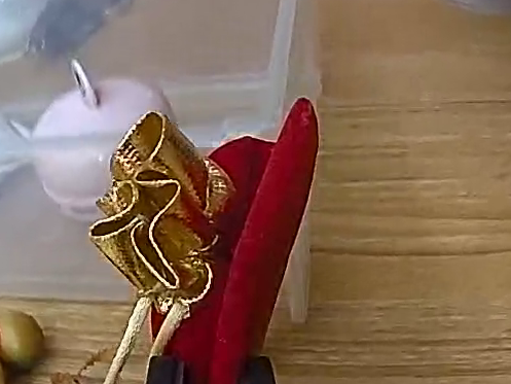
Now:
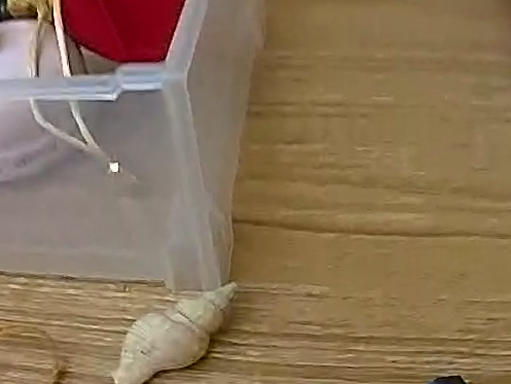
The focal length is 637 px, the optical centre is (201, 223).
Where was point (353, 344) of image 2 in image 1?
[419, 346]
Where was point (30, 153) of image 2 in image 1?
hidden
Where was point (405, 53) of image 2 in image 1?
[447, 96]
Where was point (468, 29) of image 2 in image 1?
[501, 70]
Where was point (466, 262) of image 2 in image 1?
out of view
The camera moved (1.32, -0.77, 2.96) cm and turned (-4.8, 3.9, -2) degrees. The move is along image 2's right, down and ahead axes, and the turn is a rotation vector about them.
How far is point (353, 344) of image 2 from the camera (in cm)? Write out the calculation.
Match in image 1: (419, 346)
Lens distortion: too large to triangulate
Depth: about 16.6 cm
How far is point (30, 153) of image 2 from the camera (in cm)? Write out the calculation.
Match in image 1: hidden, so can't triangulate
Depth: about 14.9 cm
